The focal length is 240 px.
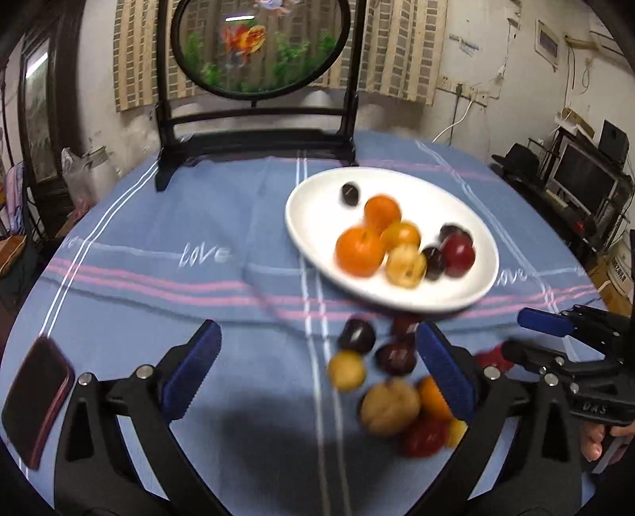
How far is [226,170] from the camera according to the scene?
1.270ft

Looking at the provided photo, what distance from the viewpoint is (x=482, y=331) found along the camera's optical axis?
190mm

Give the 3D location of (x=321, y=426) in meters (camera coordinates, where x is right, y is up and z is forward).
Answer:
(0.002, -0.118, 0.134)

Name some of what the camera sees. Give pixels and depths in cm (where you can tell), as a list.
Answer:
- yellow fruit (346, 369): 14.8 cm
- dark red flat case (36, 401)
- white plate (314, 206): 29.5 cm
- black stand (254, 142): 40.2 cm
- dark plum (356, 335): 16.8 cm

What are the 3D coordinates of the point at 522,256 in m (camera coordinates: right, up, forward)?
(0.307, -0.007, 0.269)

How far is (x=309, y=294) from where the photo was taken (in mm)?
216

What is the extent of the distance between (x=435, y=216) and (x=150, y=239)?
1.241ft

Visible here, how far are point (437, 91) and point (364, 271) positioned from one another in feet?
3.74

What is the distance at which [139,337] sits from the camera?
16.0cm

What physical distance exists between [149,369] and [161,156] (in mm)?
405

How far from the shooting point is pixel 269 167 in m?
0.40

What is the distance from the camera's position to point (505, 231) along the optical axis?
309 mm

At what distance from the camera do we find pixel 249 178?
36.6cm

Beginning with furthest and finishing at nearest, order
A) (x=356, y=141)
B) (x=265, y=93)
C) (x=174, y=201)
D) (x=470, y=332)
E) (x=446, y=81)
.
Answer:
(x=446, y=81), (x=356, y=141), (x=265, y=93), (x=174, y=201), (x=470, y=332)

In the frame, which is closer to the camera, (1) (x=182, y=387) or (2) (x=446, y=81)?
(1) (x=182, y=387)

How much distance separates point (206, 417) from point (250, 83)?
0.45m

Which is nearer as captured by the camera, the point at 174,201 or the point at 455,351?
the point at 455,351

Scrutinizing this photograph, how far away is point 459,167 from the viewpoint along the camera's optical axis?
466mm
